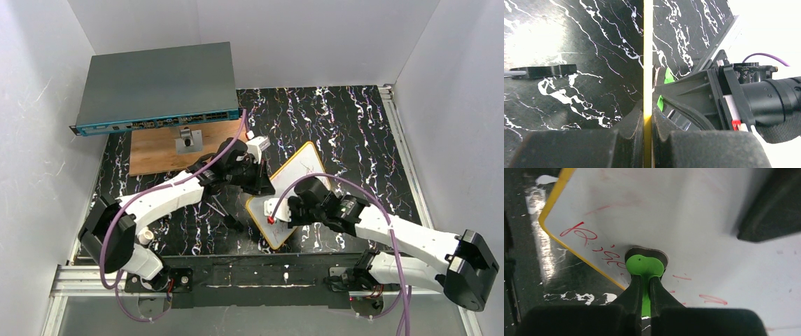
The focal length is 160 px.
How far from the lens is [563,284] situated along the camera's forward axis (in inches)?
7.66

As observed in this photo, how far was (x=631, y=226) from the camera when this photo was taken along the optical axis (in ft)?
0.390

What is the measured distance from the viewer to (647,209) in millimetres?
107

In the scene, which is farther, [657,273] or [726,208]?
[657,273]

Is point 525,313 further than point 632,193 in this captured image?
Yes

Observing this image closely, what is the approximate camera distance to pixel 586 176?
9.8 cm

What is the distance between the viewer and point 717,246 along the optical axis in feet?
0.394

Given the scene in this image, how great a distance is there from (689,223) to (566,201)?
0.087m

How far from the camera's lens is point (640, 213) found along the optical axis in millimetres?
110

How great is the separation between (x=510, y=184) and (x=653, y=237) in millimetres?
155

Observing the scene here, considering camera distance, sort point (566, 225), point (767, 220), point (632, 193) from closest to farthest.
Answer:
point (767, 220) < point (632, 193) < point (566, 225)

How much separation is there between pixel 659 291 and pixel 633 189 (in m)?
0.064

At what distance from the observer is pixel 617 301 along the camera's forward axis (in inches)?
3.24

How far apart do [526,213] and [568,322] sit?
0.605 ft

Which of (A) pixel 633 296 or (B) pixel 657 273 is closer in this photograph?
(A) pixel 633 296

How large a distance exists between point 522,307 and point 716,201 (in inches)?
9.11

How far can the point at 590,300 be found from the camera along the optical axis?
211 millimetres

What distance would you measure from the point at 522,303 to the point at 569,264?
2.77 inches

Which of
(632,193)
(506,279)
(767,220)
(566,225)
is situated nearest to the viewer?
(767,220)

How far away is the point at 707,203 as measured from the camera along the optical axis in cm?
9.9

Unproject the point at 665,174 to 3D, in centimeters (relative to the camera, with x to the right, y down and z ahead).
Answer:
(0.7, -4.2, 9.0)

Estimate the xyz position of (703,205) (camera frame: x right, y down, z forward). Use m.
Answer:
(0.031, -0.029, 0.100)

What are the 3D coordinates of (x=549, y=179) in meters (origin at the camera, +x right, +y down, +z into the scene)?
(-0.107, -0.076, 0.166)
